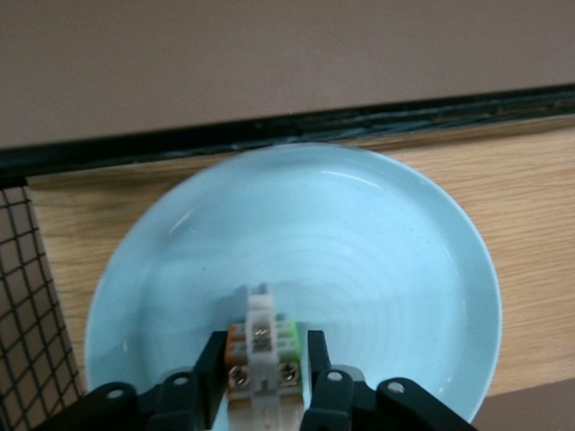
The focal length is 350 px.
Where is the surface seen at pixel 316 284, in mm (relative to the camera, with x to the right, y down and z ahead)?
(13, 31, 168)

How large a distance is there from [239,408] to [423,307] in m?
0.10

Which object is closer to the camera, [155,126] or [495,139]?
[495,139]

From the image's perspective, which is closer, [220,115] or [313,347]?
[313,347]

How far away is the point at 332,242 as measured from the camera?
0.17 m

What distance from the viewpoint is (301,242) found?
0.16 meters

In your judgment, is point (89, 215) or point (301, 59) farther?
point (301, 59)

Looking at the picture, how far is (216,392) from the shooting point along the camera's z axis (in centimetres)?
13.4

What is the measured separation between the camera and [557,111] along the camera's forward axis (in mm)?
172

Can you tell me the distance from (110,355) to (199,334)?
1.47 inches

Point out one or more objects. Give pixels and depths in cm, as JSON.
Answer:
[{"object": "terminal block", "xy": [262, 346], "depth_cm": 13.7}, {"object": "plate", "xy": [377, 260], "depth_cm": 16.9}]

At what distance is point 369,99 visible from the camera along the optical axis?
322mm

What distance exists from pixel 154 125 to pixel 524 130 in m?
0.27

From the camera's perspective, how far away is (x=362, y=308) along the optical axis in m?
0.17

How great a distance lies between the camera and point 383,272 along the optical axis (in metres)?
0.17

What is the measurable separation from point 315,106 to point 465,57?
15.2 centimetres

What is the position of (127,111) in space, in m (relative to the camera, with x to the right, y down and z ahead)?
(-0.139, -0.092, 0.294)

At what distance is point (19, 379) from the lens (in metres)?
0.32
